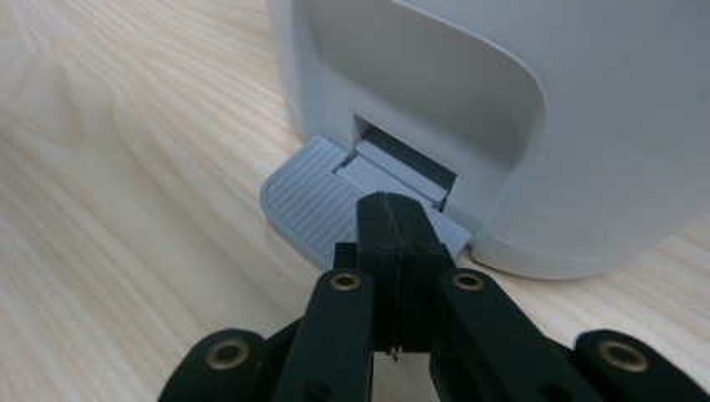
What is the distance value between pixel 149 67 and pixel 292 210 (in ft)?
0.425

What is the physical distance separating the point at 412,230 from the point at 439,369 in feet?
0.093

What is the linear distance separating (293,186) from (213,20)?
0.154 m

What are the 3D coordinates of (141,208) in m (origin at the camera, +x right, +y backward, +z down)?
(-0.079, -0.134, 0.003)

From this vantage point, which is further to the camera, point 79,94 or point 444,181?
point 79,94

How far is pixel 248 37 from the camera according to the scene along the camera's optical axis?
21.0 centimetres

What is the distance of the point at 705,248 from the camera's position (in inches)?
5.23

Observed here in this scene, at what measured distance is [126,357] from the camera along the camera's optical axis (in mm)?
103

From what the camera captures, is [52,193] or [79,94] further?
[79,94]

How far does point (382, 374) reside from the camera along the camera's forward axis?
0.337ft

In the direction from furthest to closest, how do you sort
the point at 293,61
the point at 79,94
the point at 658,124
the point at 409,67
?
the point at 79,94, the point at 293,61, the point at 409,67, the point at 658,124

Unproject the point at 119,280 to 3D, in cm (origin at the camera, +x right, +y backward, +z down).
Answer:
(-7.6, -11.7, 2.6)

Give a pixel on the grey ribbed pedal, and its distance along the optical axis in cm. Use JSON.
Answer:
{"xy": [315, 201], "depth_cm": 12.5}

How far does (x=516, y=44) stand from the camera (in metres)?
0.063

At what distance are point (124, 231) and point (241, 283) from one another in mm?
49

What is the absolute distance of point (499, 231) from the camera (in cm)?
10.3

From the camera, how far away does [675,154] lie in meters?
0.070

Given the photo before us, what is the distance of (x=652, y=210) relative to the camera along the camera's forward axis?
0.085m
